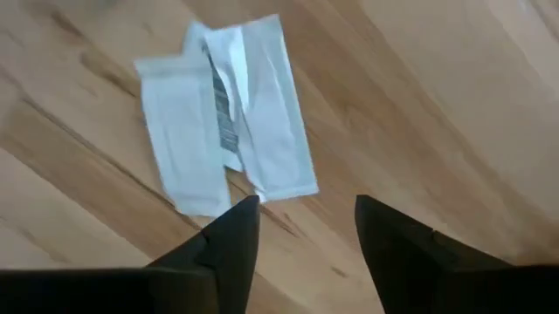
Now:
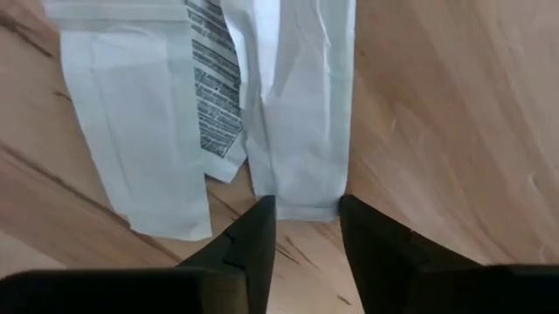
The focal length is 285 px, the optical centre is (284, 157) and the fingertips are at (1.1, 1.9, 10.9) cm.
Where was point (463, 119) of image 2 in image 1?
[397, 115]
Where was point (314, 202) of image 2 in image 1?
[294, 182]
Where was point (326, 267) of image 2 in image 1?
[318, 240]
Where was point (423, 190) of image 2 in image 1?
[379, 168]
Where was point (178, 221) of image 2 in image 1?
[208, 200]
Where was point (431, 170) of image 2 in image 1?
[382, 153]
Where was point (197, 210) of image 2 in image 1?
[220, 191]
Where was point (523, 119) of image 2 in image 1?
[441, 112]
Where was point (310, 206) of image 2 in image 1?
[292, 186]
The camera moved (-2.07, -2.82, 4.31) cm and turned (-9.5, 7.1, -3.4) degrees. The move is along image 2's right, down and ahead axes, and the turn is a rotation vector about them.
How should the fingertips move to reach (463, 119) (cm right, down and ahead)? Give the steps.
Match in image 1: (397, 115)
Lens distortion: small
Without the rotation = (397, 115) rotated by (9.5, -7.1, 3.4) degrees = (365, 74)
Disparity in x = 365 - 463 = -98 px
Pixels from centre = 365 - 284 = 81 px
Depth = (focal length * move right - pixels from centre * move ahead) / disparity = (285 * (-2.07) - 81 * 4.31) / (-98) = (-589.95 - 349.11) / (-98) = -939.06 / (-98) = 9.6 cm
Right of the camera = (x - centre x) * depth / focal length = (463 - 284) * 9.6 / 285 = 6.0 cm
Down from the camera = (y - centre y) * depth / focal length = (119 - 157) * 9.6 / 285 = -1.3 cm
From the fingertips = (right, down, depth) - fingertips = (6.0, -1.3, 9.6) - (1.1, 1.9, 10.9) = (4.9, -3.2, -1.3) cm
Between the fingers? no
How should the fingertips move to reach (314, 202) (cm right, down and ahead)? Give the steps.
Match in image 1: (294, 182)
Lens distortion: small
Without the rotation = (294, 182) rotated by (9.5, -7.1, 3.4) degrees = (258, 134)
Disparity in y = 134 - 202 = -68 px
Pixels from centre = 134 - 157 = -23 px
Depth = (focal length * move down - pixels from centre * move ahead) / disparity = (285 * (-2.82) - (-23) * 4.31) / (-68) = (-803.7 - (-99.13)) / (-68) = -704.57 / (-68) = 10.4 cm
Right of the camera = (x - centre x) * depth / focal length = (314 - 284) * 10.4 / 285 = 1.1 cm
Down from the camera = (y - centre y) * depth / focal length = (202 - 157) * 10.4 / 285 = 1.6 cm
From the fingertips = (right, down, depth) - fingertips = (1.1, 1.6, 10.4) - (1.1, 1.9, 10.9) = (0.0, -0.3, -0.5) cm
Between the fingers? yes
